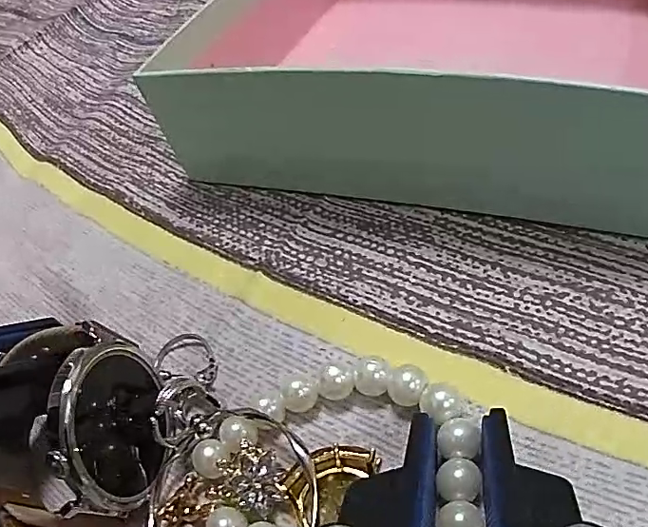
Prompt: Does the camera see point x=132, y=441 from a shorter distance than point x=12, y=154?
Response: Yes

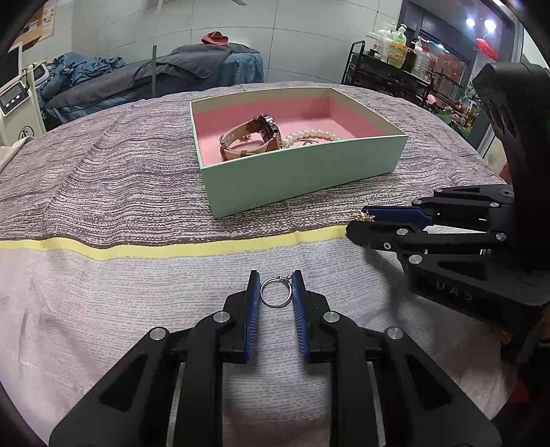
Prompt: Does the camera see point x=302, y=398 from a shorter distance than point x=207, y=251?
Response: Yes

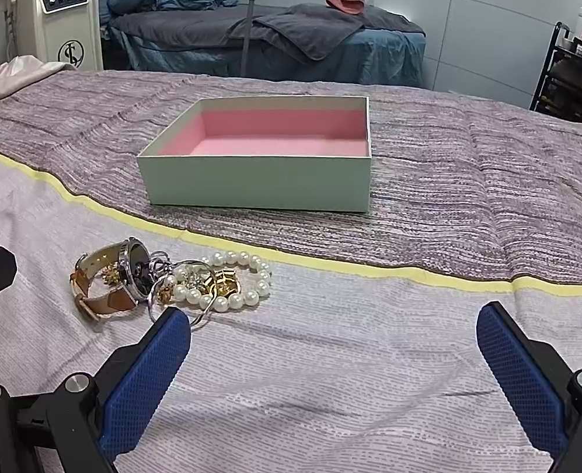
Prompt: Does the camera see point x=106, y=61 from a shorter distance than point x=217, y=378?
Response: No

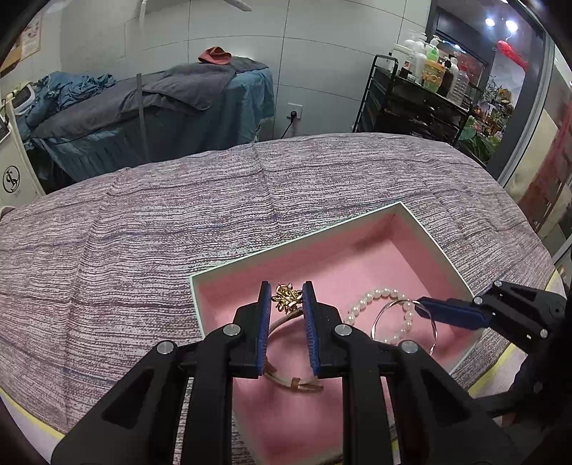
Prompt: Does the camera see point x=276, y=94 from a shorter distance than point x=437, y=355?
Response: No

